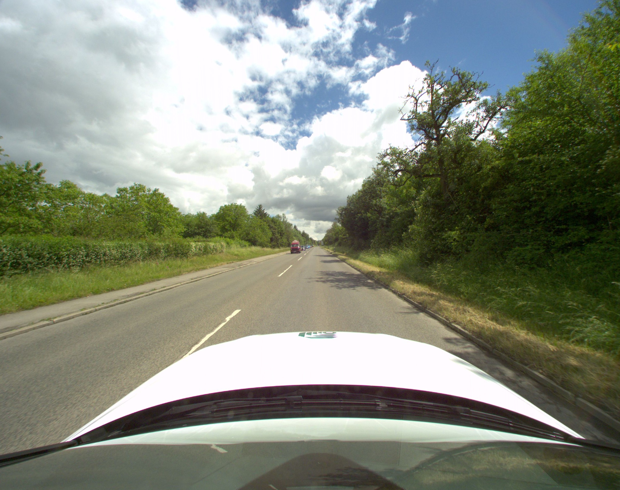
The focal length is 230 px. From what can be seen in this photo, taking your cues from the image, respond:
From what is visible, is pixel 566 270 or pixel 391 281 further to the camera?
pixel 391 281

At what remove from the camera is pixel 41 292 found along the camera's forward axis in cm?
734

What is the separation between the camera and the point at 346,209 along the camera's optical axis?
1284 inches

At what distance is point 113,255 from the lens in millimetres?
13582

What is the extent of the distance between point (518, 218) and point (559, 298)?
4.48m

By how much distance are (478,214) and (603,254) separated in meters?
4.32

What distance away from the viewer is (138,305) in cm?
676

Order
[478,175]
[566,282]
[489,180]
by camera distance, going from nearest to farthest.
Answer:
[566,282] < [489,180] < [478,175]

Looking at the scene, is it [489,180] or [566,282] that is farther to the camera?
[489,180]

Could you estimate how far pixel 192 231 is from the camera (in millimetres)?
47626

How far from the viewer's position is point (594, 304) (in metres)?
4.14

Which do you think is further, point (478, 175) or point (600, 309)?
point (478, 175)

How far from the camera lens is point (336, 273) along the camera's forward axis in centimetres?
1242

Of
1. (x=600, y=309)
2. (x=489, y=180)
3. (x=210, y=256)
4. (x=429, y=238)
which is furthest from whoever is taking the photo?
(x=210, y=256)

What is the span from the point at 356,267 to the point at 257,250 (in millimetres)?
33916

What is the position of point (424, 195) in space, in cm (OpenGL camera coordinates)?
(560, 242, -1178)

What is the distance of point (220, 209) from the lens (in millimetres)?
68548

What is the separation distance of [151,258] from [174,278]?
610 centimetres

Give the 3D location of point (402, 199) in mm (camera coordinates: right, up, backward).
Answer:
(8432, 4166, -22097)

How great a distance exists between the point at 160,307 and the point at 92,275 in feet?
25.8

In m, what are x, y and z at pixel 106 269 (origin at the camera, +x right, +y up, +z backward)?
(-11.56, -1.39, -12.92)

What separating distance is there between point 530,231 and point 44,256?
61.8ft

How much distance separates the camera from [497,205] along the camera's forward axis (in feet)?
28.3
